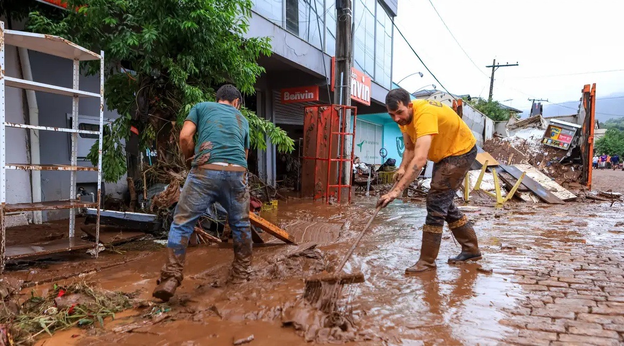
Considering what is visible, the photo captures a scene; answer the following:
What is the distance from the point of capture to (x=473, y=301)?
8.79 feet

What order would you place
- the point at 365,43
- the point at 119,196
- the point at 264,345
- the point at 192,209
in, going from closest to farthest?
the point at 264,345 < the point at 192,209 < the point at 119,196 < the point at 365,43

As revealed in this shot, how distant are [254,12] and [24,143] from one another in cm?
486

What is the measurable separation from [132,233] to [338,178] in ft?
17.6

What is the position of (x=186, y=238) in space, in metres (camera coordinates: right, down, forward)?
(-0.96, 0.50, 2.75)

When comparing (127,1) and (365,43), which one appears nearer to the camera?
(127,1)

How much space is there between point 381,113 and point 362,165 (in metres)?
5.37

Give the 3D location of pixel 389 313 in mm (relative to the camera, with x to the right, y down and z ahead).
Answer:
(535, 964, 2479)

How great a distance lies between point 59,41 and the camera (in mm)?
3377

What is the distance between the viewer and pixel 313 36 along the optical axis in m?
10.2

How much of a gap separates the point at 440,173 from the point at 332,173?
5260 mm

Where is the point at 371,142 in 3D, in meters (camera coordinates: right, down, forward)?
(2.92, -1.48, 17.69)

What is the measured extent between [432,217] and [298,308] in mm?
1698

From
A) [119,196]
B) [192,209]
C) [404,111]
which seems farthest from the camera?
[119,196]

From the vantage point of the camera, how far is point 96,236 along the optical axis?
377 cm

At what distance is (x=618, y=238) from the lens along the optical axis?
187 inches

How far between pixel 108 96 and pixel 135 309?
381cm

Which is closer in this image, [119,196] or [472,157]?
[472,157]

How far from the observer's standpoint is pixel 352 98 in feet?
34.4

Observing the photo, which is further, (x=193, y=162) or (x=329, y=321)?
(x=193, y=162)

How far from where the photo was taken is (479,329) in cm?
223

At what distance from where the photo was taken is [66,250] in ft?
12.4

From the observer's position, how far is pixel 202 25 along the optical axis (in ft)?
15.3
